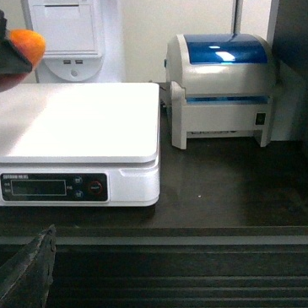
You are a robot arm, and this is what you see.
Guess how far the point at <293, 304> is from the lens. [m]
0.478
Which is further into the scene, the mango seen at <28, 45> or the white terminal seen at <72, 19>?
white terminal
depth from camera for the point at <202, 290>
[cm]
46.8
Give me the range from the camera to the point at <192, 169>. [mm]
541
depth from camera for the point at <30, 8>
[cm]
62.1
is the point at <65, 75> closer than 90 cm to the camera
yes
